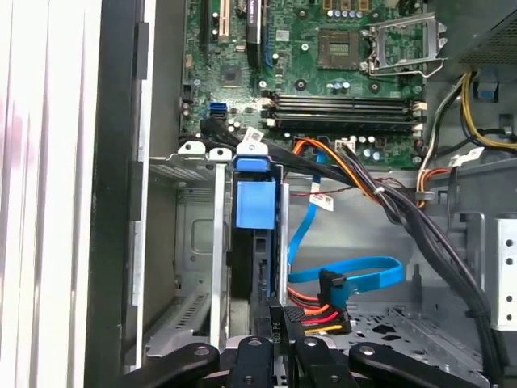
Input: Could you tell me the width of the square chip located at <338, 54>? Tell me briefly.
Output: The width of the square chip located at <338, 54> is 1.6 inches.
